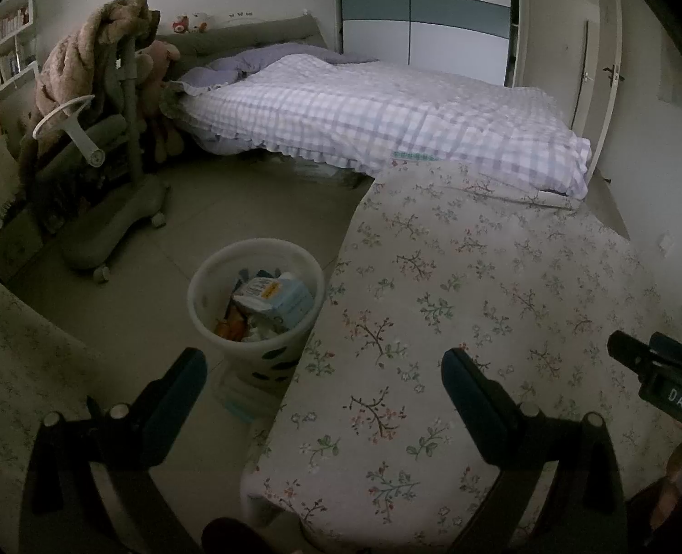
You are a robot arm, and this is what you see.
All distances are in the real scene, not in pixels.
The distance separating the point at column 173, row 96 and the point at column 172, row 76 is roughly 22.2 cm.
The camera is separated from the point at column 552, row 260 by 36.7 cm.
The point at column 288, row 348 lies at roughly 34.2 cm from the camera.
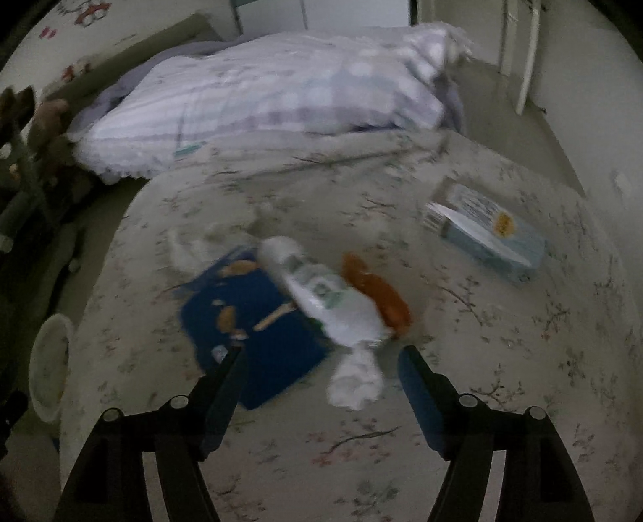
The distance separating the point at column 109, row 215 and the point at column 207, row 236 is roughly 118.7 cm.
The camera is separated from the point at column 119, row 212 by 90.5 cm.
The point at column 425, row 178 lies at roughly 26.4 cm from the camera.
